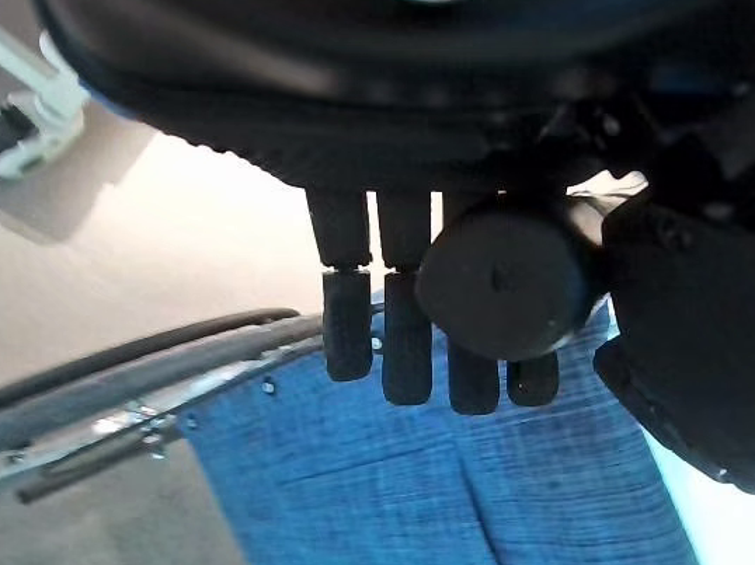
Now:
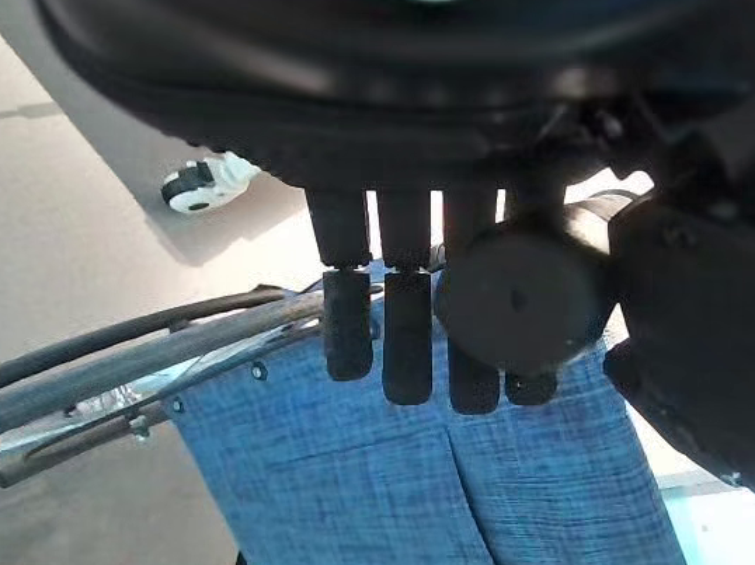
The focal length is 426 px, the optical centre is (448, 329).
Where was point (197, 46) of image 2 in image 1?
on the gripper
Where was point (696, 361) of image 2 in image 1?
on the gripper
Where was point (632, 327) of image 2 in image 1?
on the gripper
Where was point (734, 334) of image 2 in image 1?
on the gripper
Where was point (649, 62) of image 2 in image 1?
on the gripper
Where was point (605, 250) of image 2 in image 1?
on the gripper
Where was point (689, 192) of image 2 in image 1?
on the gripper
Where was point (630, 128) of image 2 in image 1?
on the gripper
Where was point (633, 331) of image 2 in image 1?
on the gripper
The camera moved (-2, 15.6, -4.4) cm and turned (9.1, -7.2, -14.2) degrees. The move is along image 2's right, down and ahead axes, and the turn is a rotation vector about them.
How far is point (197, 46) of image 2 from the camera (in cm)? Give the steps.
In image 1: it moves with the camera, so can't triangulate
Depth: about 4.6 cm
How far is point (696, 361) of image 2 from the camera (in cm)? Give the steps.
In image 1: it moves with the camera, so can't triangulate
Depth: about 6.3 cm
